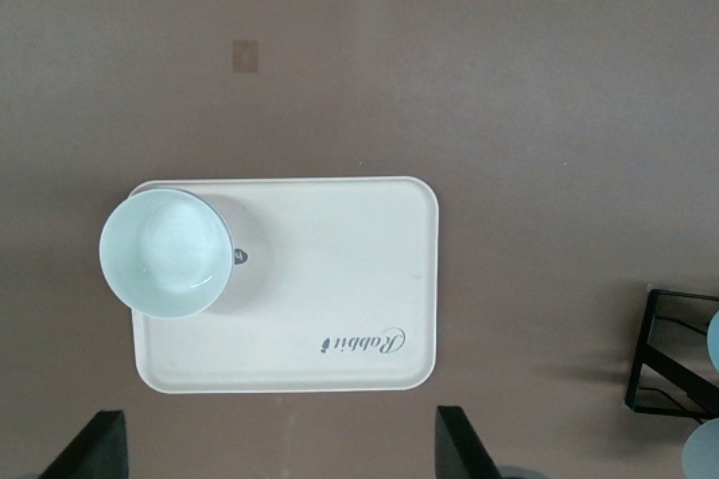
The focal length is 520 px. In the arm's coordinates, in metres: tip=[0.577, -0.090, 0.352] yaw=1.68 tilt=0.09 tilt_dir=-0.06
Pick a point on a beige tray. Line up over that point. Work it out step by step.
Beige tray: at (326, 283)
Spot straight below the gripper: (311, 220)
Offset right in the picture ≈ 0.013 m
Offset up in the picture ≈ -0.064 m
Picture right, in the arm's axes = (cos(yaw), sin(yaw)) = (cos(1.68), sin(1.68)) = (-0.109, 0.994)
Picture up, in the arm's axes = (-sin(yaw), cos(yaw)) = (-0.994, -0.109)
Move = offset right × picture right + offset up × picture up = 0.013 × (-0.109, 0.994) + (-0.064) × (-0.994, -0.109) = (0.062, 0.020) m
Goal = tip + move = (0.577, -0.090) + (0.062, 0.020) = (0.639, -0.070) m
Length of the move = √(0.062² + 0.020²) = 0.065 m
Lined up to begin with (within 0.02 m)? 0.065 ≥ 0.02, so no
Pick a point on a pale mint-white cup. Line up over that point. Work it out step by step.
Pale mint-white cup: at (167, 252)
Spot straight below the gripper: (311, 220)
Offset right in the picture ≈ -0.140 m
Offset up in the picture ≈ -0.026 m
Picture right, in the arm's axes = (cos(yaw), sin(yaw)) = (cos(1.68), sin(1.68)) = (-0.109, 0.994)
Picture up, in the arm's axes = (-sin(yaw), cos(yaw)) = (-0.994, -0.109)
Move = offset right × picture right + offset up × picture up = -0.140 × (-0.109, 0.994) + (-0.026) × (-0.994, -0.109) = (0.041, -0.136) m
Goal = tip + move = (0.577, -0.090) + (0.041, -0.136) = (0.618, -0.226) m
Length of the move = √(0.041² + (-0.136)²) = 0.142 m
Lined up to begin with (within 0.02 m)? 0.142 ≥ 0.02, so no
